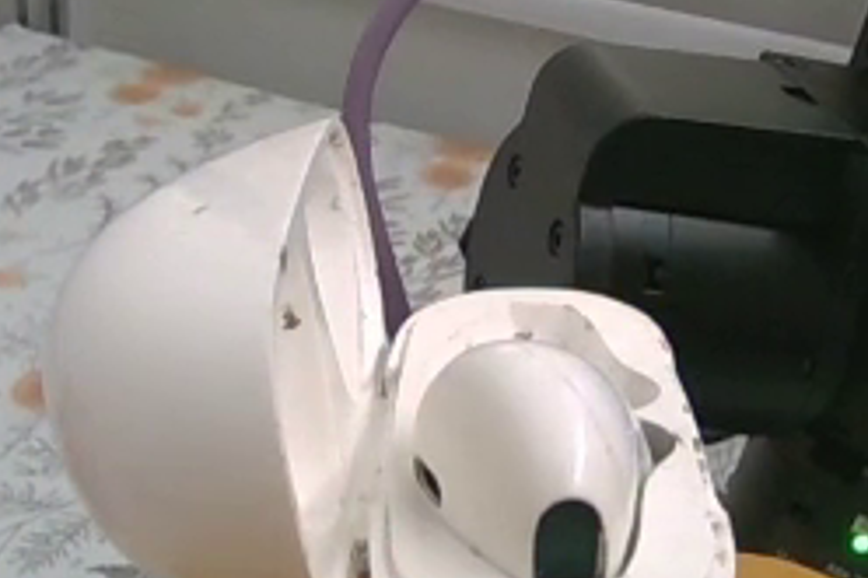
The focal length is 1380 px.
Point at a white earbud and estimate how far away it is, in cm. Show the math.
Position in the image: (526, 439)
Edge pixels: (414, 462), (645, 462)
Apparent size = 645 - 414 = 231 px
True size ~ 1.3 cm
Distance from the camera = focal length * true size / apparent size = 1380 * 1.3 / 231 = 7.8 cm
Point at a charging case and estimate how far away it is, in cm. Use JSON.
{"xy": [232, 404], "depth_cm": 7.0}
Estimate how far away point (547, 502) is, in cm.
6.9
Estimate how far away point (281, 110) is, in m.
0.798
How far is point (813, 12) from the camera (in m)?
0.802
